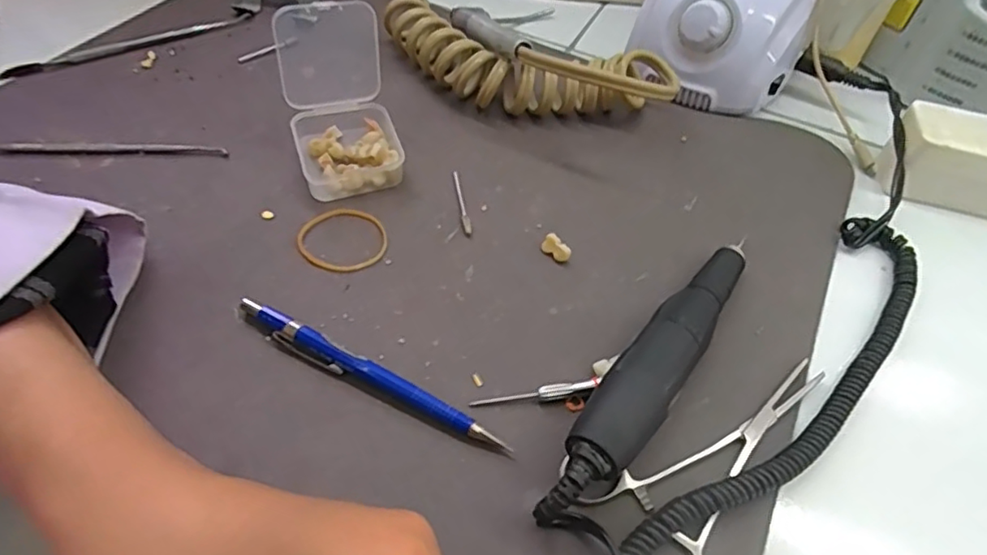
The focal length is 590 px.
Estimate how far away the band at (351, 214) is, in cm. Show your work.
Opposite edges: (296, 240), (388, 240)
Physical size across the line of sight ≈ 4.8 cm
Apparent size = 388 - 296 = 92 px
Depth = focal length × physical size / apparent size = 590 × 4.8 / 92 = 30.8 cm
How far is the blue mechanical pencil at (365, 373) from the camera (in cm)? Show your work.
Opposite edges: (242, 311), (505, 443)
Physical size across the line of sight ≈ 12.9 cm
Apparent size = √((505 - 242)² + (443 - 311)²) = 294 px
Depth = focal length × physical size / apparent size = 590 × 12.9 / 294 = 25.9 cm
